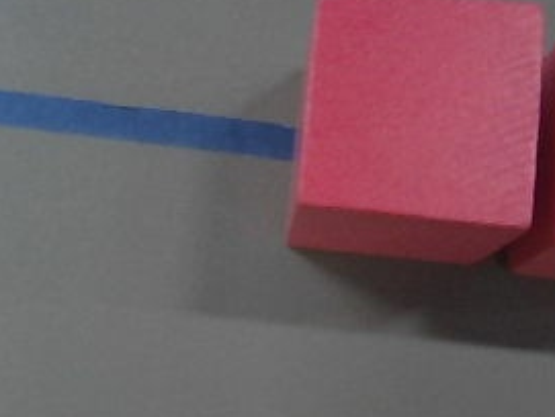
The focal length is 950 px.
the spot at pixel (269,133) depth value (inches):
10
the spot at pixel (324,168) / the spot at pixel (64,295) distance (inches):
3
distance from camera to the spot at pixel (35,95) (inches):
10
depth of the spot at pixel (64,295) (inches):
10
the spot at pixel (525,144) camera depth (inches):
8
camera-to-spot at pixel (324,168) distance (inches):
8
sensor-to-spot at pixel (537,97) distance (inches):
8
